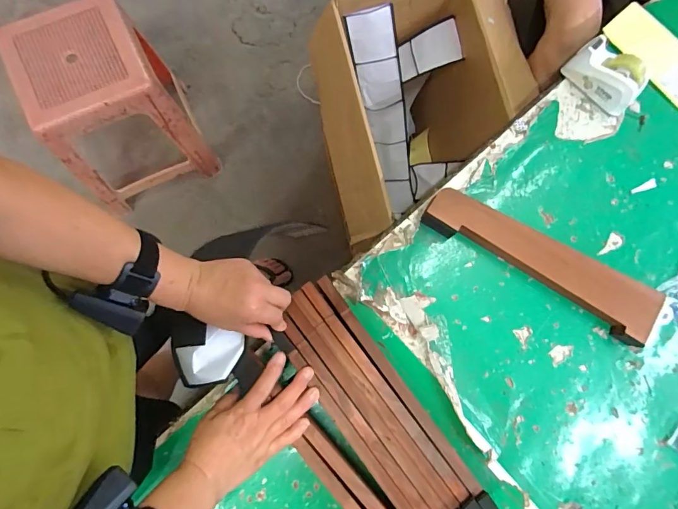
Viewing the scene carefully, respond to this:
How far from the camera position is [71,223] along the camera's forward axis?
35.2 cm

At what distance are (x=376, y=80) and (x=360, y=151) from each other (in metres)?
0.267

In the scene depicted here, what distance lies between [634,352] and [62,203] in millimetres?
719

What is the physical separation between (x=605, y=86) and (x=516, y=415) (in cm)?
51.6

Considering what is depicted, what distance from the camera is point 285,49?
4.609ft

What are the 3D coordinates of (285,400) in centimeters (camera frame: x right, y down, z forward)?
(-6.5, 17.5, 49.9)

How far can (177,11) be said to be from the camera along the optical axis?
142.0 centimetres

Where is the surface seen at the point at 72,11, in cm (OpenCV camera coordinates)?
(-57.6, -52.6, 90.3)

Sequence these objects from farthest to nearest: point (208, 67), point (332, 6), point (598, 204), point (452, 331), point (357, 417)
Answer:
point (208, 67) > point (332, 6) > point (598, 204) > point (452, 331) > point (357, 417)

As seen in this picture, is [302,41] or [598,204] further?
[302,41]

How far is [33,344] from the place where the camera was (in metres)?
0.338

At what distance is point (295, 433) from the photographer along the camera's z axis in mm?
499

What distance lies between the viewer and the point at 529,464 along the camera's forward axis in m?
0.559

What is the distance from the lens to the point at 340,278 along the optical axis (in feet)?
1.964

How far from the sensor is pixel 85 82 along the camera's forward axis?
0.887m

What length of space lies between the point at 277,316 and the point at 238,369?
0.127 metres

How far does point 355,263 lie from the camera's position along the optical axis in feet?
1.983

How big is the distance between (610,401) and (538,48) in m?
0.668

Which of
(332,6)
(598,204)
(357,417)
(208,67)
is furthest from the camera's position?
(208,67)

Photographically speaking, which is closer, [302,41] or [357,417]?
[357,417]

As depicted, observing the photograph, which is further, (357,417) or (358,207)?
(358,207)

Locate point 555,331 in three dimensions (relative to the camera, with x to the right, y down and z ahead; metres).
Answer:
(0.311, 0.111, 0.599)

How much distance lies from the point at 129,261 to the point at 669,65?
0.855m
